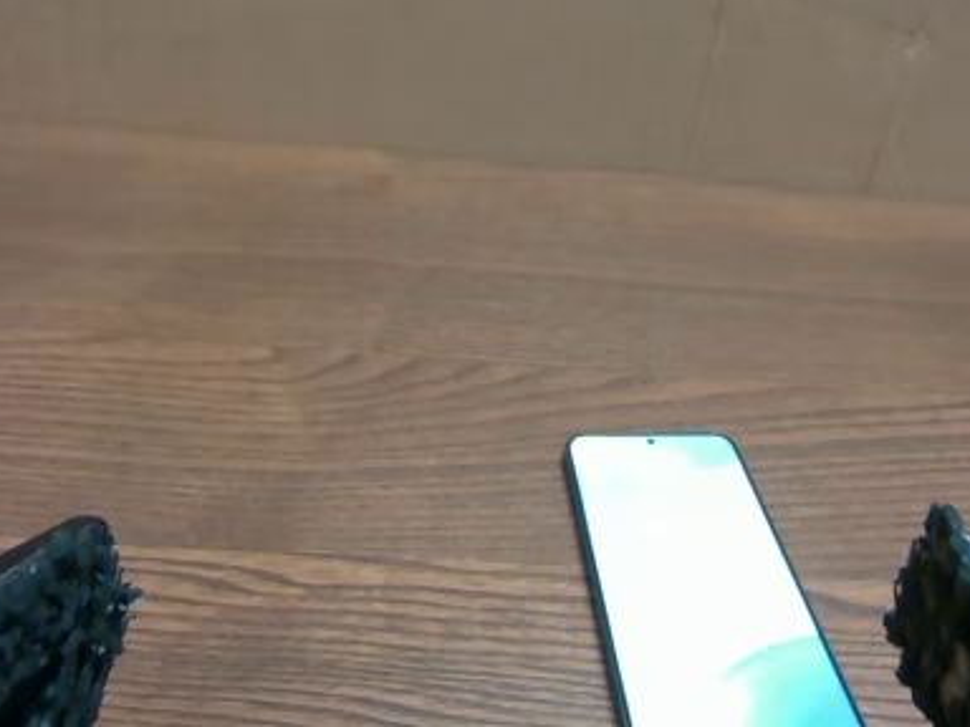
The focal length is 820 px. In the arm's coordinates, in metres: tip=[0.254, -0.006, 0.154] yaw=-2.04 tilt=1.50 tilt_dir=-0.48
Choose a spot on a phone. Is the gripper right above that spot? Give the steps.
Phone: pixel (718, 655)
Spot straight below the gripper: below the image
Offset right in the image ≈ 0.083 m
Offset up in the image ≈ 0.105 m
Image right, in the arm's axes = (cos(yaw), sin(yaw)) = (cos(-2.04), sin(-2.04)) = (-0.452, -0.892)
Image up, in the arm's axes = (-sin(yaw), cos(yaw)) = (0.892, -0.452)
Move = offset right × image right + offset up × image up = 0.083 × (-0.452, -0.892) + 0.105 × (0.892, -0.452) = (0.056, -0.121) m
Goal = tip + move = (0.254, -0.006) + (0.056, -0.121) = (0.310, -0.127) m
Length of the move = √(0.056² + (-0.121)²) = 0.133 m
Lined up (within 0.02 m)? 0.133 ≥ 0.02, so no
